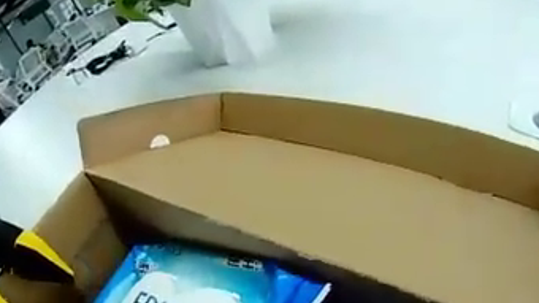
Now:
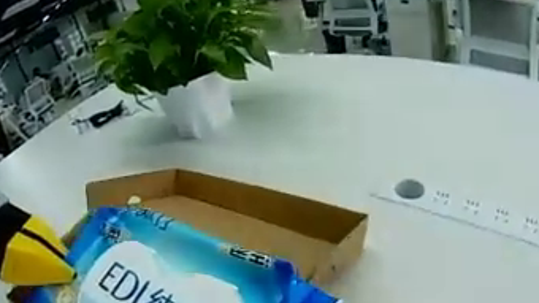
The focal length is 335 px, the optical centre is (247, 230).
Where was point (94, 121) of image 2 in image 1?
[92, 68]
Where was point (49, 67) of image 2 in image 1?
[43, 37]
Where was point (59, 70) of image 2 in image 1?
[53, 38]
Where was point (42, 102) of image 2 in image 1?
[38, 71]
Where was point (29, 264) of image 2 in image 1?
moved
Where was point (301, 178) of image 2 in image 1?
[407, 103]
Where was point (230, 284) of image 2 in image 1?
moved
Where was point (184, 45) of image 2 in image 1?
out of view
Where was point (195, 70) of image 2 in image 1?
out of view
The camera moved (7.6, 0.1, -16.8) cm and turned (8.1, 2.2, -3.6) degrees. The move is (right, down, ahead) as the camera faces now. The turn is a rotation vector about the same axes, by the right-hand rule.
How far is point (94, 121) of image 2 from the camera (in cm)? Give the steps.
Same point in image 1: (92, 68)
Lens distortion: too large to triangulate
Depth ≈ 98.9 cm
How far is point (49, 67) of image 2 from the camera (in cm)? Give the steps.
Same point in image 1: (43, 37)
Lens distortion: too large to triangulate
Depth ≈ 485.7 cm
